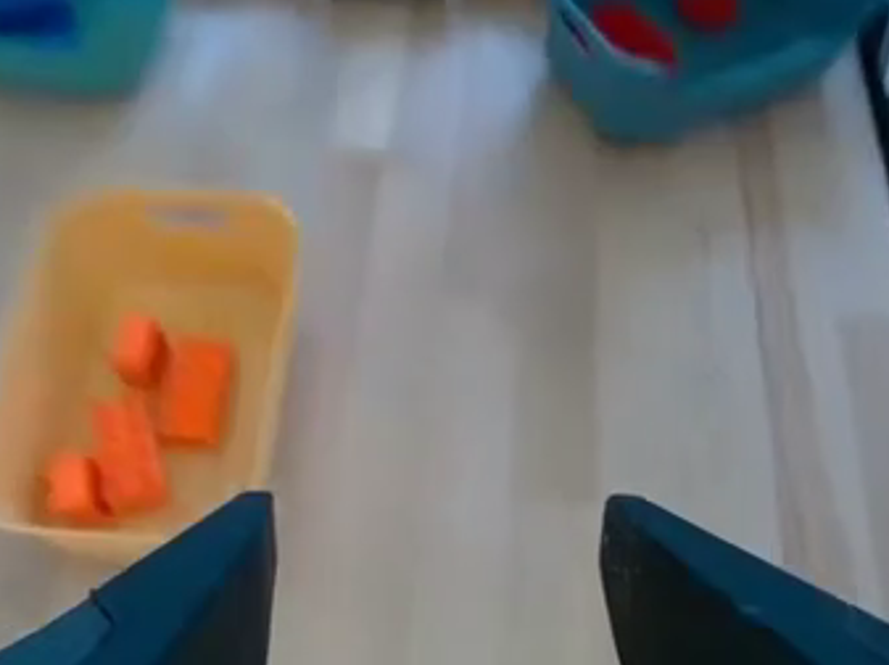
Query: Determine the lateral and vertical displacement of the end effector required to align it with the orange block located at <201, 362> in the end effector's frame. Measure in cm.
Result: It's 10.3 centimetres left and 9.5 centimetres down.
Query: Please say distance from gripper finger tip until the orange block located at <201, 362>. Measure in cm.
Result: 39.9 centimetres in a straight line.
